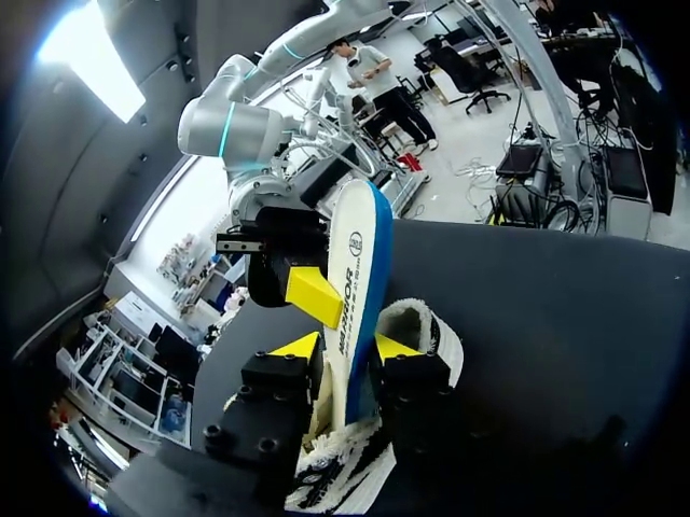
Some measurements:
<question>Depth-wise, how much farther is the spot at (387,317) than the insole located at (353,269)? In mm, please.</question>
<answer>about 43 millimetres</answer>
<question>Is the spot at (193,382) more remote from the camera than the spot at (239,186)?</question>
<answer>yes</answer>
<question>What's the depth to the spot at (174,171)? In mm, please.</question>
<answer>about 3189 millimetres</answer>
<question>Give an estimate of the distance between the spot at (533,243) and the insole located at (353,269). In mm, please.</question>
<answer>about 170 millimetres</answer>
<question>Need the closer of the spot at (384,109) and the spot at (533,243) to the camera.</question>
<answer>the spot at (533,243)</answer>
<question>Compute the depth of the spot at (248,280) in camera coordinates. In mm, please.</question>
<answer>about 219 millimetres</answer>
